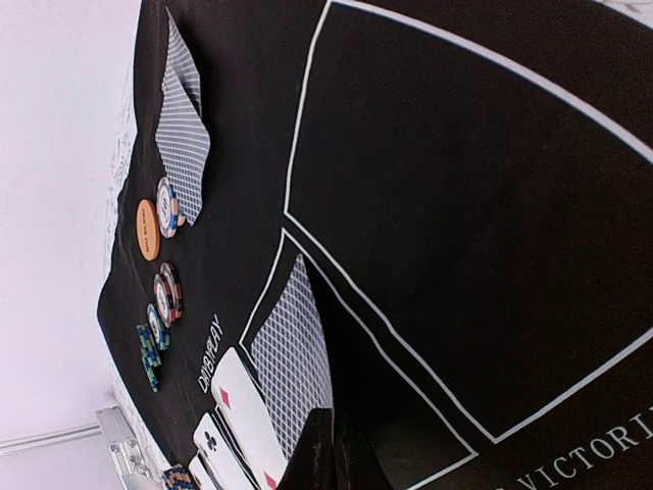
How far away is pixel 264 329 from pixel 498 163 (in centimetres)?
10.2

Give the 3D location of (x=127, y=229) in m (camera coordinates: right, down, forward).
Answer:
(-0.198, -0.014, 0.304)

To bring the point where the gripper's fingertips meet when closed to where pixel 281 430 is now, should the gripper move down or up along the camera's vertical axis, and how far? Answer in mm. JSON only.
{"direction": "down", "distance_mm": 23}

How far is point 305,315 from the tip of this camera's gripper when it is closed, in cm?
3.4

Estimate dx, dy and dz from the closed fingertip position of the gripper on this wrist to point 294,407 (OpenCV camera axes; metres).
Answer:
(-0.014, 0.007, 0.023)

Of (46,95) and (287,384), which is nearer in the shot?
(287,384)

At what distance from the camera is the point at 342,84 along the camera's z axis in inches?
3.37

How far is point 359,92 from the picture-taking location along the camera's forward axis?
0.270 ft

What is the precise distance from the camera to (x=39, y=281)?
1.382 feet

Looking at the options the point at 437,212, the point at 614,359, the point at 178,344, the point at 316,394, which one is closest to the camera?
the point at 614,359

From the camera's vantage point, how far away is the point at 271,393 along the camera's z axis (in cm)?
12.8

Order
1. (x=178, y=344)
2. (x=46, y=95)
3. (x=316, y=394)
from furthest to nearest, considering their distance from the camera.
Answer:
(x=46, y=95) > (x=178, y=344) > (x=316, y=394)

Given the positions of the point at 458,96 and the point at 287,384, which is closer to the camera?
the point at 458,96

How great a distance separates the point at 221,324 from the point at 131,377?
283 mm

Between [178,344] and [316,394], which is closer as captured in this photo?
[316,394]

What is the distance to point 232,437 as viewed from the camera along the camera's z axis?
181 mm

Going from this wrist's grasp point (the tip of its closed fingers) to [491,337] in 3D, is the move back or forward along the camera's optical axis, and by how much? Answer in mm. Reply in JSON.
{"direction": "back", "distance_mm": 26}

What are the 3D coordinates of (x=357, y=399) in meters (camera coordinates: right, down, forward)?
(0.009, 0.048, 0.099)

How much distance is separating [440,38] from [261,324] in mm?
120

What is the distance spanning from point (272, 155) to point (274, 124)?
0.036 feet

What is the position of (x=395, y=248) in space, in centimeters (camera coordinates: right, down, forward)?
(1.6, 0.1, 8.2)

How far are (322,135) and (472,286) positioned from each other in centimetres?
5.7

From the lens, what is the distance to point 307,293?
10.7 cm

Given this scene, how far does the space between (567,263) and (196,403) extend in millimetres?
243

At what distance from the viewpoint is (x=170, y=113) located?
0.603 ft

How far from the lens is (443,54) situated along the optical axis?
6.4 centimetres

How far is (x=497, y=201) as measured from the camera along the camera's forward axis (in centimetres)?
6.2
